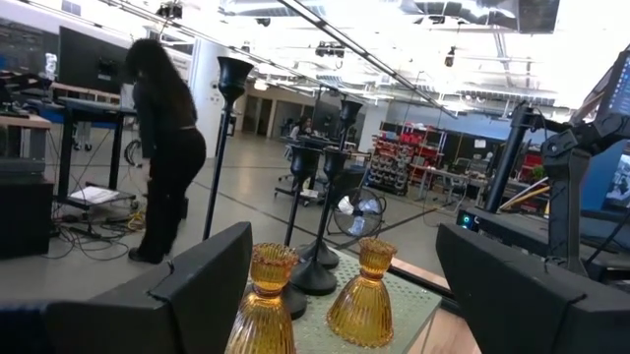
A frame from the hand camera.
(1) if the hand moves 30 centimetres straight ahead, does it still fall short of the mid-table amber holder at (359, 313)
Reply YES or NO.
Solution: NO
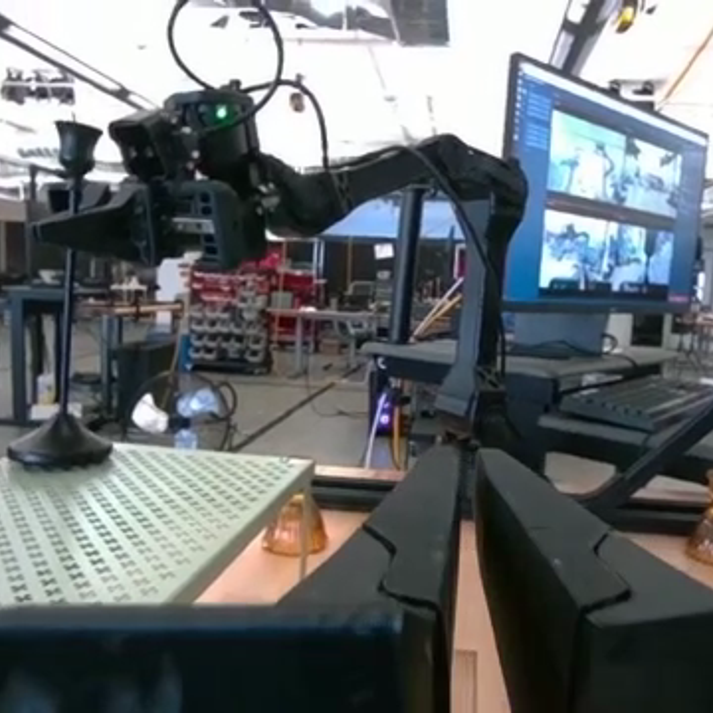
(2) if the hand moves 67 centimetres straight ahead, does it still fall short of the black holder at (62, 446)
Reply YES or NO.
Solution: NO
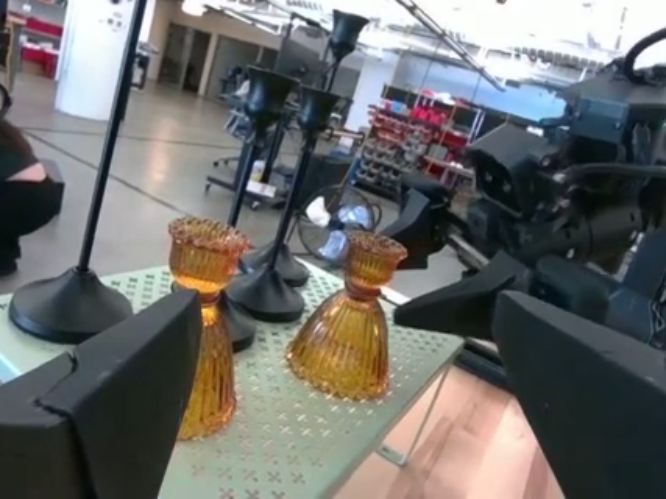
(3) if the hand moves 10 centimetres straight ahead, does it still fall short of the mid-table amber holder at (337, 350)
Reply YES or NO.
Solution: YES
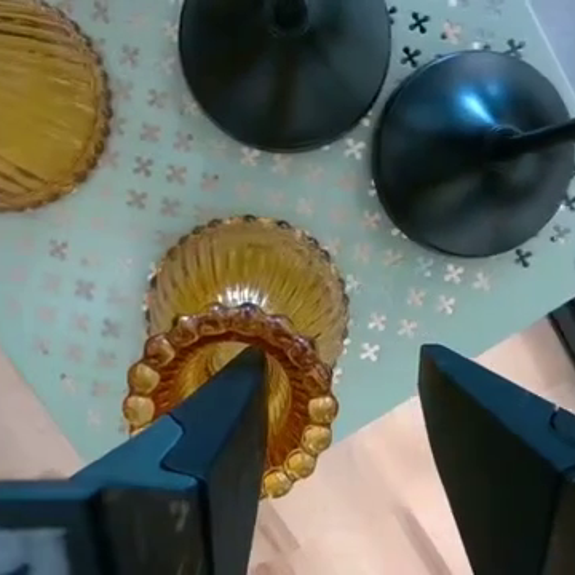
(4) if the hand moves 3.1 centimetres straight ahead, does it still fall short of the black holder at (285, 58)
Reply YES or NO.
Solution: YES
